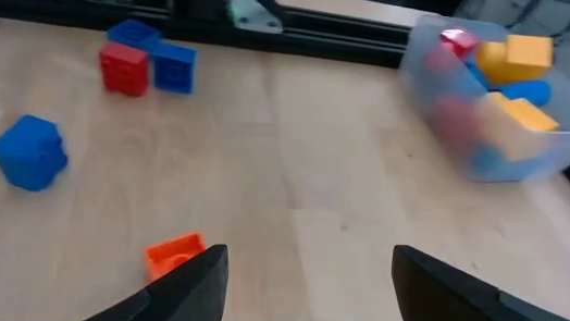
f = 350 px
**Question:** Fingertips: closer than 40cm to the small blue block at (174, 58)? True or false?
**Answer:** true

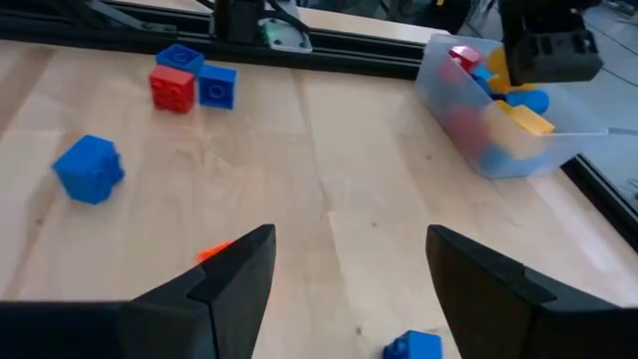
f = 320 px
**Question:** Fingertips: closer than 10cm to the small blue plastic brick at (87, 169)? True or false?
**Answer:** false

